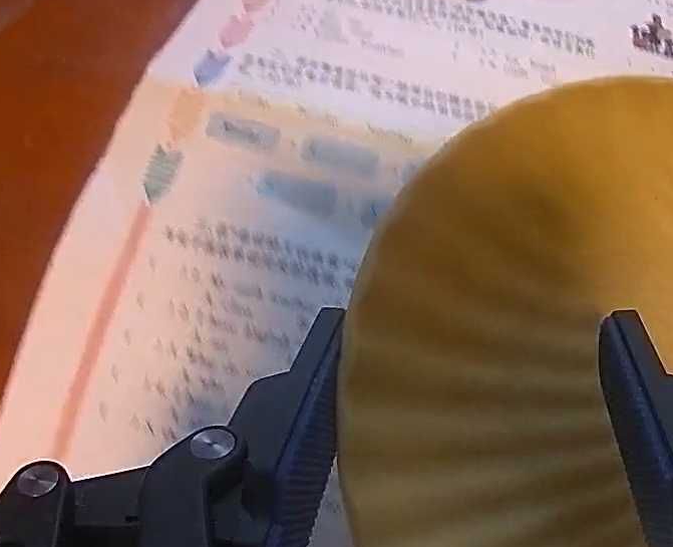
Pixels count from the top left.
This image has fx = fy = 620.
depth at the surface at (269, 166) (cm): 18.0
the surface at (416, 442)-the surface at (299, 531) closer to camera: surface at (299, 531)
distance the surface at (299, 531) to the surface at (222, 447) (cm): 1.7
